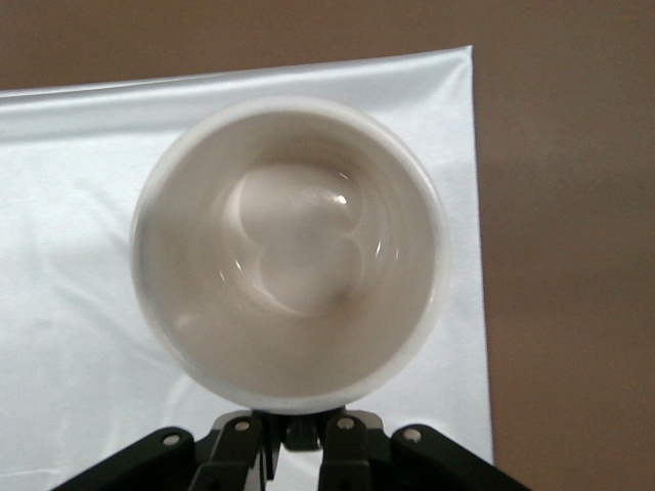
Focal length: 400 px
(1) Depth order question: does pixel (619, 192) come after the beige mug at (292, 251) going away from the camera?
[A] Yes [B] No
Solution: [A]
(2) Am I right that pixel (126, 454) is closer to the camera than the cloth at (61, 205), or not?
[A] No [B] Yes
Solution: [B]
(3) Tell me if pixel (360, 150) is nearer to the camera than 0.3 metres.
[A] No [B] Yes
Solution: [B]
